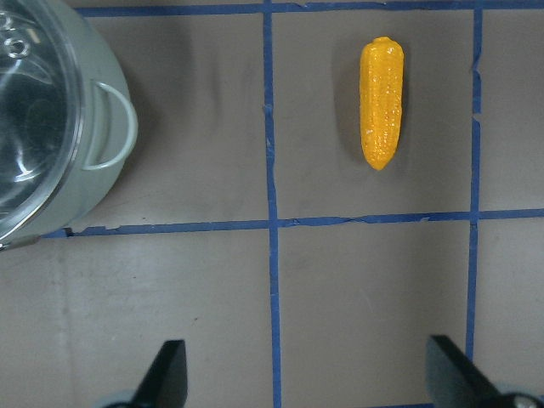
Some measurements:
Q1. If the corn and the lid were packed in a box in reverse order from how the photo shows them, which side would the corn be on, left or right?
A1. Left

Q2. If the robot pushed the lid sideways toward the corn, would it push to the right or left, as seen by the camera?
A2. Right

